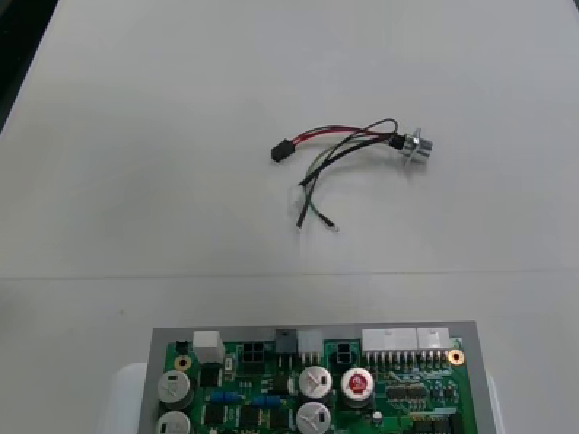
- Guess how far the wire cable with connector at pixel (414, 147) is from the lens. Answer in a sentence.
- The image puts the wire cable with connector at pixel (414, 147) at a depth of 59.7 cm.
